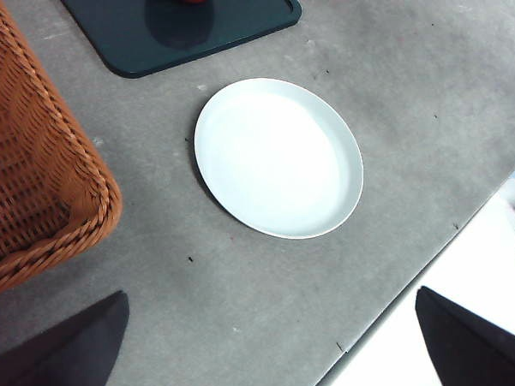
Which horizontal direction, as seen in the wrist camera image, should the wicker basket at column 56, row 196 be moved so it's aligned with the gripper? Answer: right
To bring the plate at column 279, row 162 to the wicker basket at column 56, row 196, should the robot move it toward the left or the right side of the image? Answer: left
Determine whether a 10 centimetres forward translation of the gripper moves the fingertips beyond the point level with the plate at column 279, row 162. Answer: No
